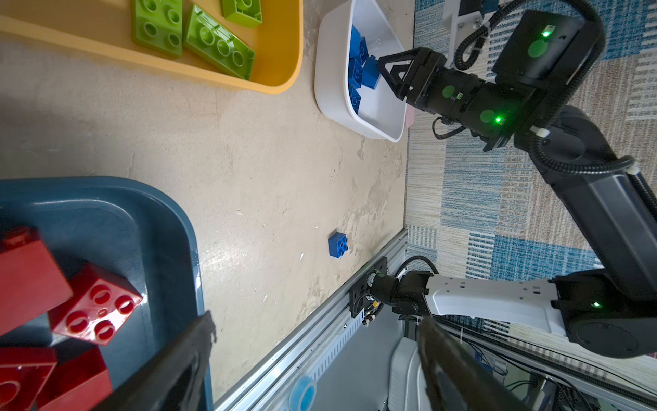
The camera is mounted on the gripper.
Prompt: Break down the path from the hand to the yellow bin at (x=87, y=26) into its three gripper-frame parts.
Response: 15.2 cm left, 11.6 cm up, 12.0 cm forward.

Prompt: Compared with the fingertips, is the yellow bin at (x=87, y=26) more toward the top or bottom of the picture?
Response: Top.

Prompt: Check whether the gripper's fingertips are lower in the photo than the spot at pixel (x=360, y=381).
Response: No.

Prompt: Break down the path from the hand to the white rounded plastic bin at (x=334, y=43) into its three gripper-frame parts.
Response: 2.1 cm right, 12.5 cm up, 30.3 cm forward.

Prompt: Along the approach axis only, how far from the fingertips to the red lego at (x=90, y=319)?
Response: 3.2 cm.

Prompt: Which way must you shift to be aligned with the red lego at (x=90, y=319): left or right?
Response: Left.

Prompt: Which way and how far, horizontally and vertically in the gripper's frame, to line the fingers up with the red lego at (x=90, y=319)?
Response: 14.1 cm left, 3.7 cm down.

